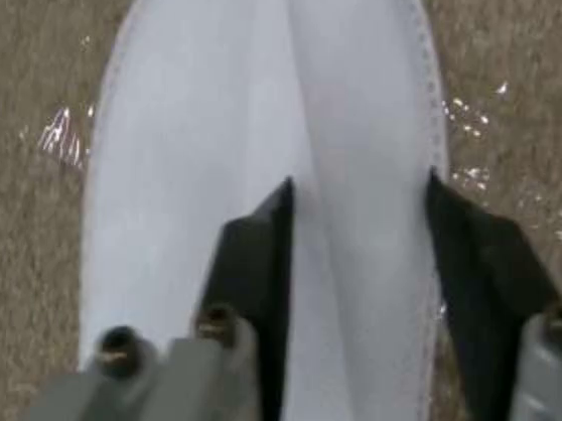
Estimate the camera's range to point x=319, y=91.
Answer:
0.145 meters
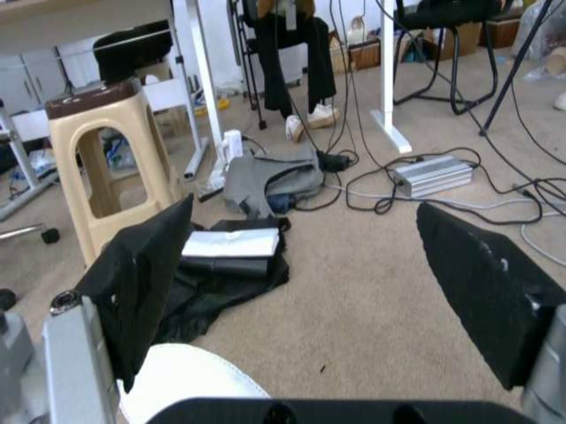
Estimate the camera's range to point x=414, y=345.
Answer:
0.642 meters
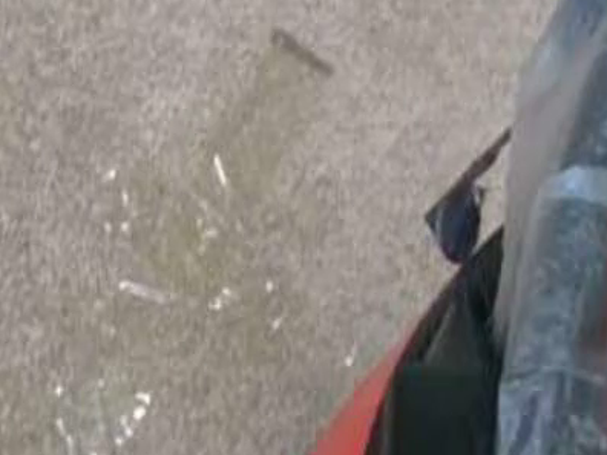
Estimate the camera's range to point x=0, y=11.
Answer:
0.466 meters
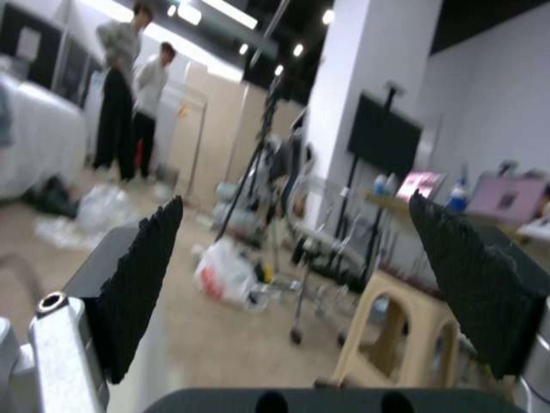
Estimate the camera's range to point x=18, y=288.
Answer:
1.035 meters
